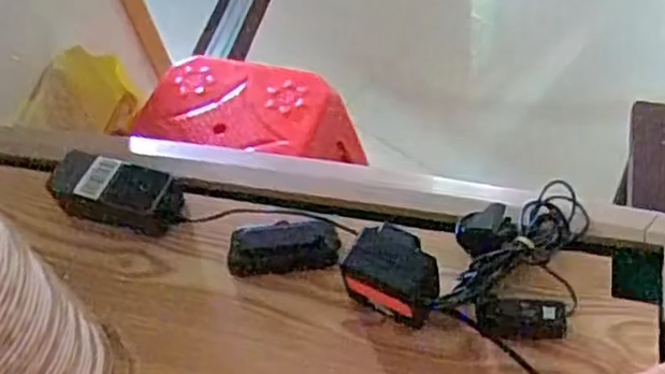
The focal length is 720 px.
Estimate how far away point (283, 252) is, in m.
0.704
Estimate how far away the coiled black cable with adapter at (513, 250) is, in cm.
68.0
